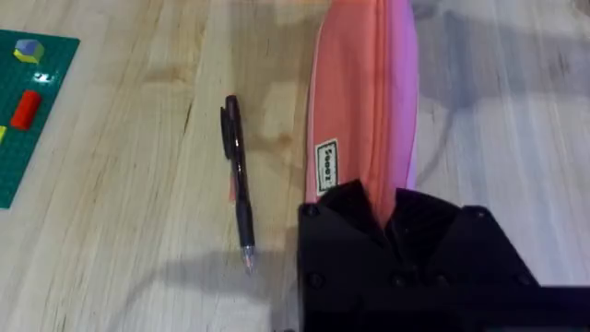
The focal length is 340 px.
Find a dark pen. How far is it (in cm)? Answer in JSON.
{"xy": [238, 180], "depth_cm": 26.4}
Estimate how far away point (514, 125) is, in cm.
29.2
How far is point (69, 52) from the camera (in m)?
0.305
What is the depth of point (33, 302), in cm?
23.5
